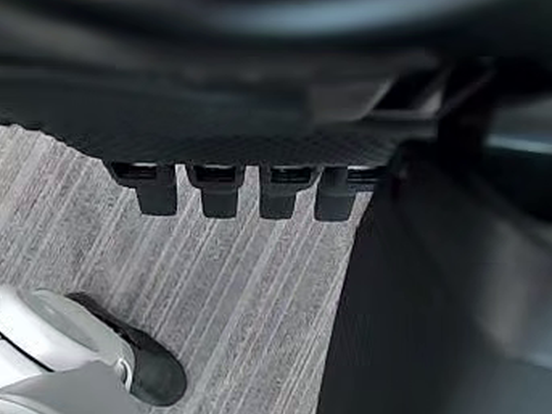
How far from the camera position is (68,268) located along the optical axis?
1.857ft

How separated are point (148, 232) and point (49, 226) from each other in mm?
118

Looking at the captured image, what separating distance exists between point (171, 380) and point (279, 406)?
0.16 meters

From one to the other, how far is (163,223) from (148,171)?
49.7 centimetres

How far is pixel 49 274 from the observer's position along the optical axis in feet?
1.83

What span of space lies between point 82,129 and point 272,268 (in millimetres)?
581

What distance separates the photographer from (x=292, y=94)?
2.19 inches

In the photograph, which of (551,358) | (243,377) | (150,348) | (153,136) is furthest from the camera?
(243,377)

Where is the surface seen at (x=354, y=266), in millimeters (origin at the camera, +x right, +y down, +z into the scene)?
(12, 9, 72)

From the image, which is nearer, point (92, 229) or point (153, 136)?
point (153, 136)

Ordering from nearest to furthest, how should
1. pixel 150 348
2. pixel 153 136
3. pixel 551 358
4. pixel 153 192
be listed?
pixel 551 358
pixel 153 136
pixel 153 192
pixel 150 348

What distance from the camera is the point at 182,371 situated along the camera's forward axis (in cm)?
58.8

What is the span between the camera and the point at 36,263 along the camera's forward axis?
1.826 feet

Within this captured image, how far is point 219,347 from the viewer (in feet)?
2.01

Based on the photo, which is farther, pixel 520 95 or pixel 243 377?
pixel 243 377

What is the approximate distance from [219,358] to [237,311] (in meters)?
0.07

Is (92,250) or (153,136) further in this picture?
(92,250)

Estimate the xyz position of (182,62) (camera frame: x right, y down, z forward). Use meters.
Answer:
(-0.010, -0.015, 0.052)

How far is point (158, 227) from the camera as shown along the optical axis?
60.1 centimetres

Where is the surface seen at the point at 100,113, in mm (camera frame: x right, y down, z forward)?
(-23, -12, 64)

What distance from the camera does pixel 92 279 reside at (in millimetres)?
572

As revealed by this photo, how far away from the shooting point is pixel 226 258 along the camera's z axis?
62.5cm

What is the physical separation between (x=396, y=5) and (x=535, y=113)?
0.70 inches
